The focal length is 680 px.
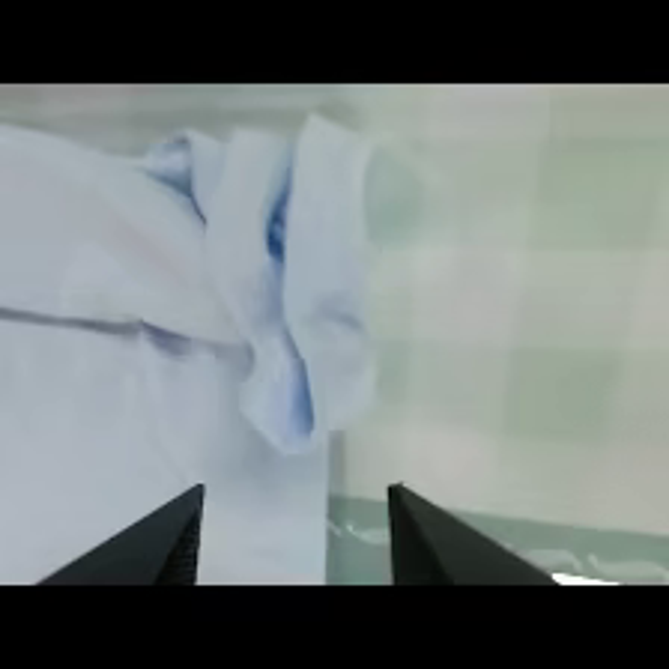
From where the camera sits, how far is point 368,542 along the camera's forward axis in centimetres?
32.8

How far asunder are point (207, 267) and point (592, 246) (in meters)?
0.151

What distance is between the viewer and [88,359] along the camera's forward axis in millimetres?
335

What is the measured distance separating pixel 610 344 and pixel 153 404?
20.2 cm

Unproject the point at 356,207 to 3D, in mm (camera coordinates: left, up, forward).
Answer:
(-26, 65, 267)

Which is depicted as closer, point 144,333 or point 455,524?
point 455,524

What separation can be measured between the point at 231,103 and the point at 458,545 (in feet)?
0.638

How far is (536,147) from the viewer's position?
0.239m

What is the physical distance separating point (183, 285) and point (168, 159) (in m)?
0.053

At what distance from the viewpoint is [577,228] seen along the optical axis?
0.245m

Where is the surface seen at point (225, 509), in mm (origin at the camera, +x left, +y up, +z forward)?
(32, -68, 342)

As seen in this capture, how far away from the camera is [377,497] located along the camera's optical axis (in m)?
0.315

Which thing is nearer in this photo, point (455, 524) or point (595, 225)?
point (455, 524)

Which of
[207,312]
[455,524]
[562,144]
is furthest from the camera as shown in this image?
[207,312]

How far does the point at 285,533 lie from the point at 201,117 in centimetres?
19.6

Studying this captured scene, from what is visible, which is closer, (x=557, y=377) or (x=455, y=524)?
(x=455, y=524)

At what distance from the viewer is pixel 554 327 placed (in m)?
0.262

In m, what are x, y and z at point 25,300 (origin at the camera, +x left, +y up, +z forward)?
(0.127, 0.035, 0.330)

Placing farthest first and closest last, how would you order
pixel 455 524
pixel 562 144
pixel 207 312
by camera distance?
1. pixel 207 312
2. pixel 562 144
3. pixel 455 524

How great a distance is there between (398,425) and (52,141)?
19.4 cm

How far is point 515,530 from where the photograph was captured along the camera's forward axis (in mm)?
303

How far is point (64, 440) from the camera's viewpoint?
1.173ft

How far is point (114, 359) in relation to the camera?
0.330 meters
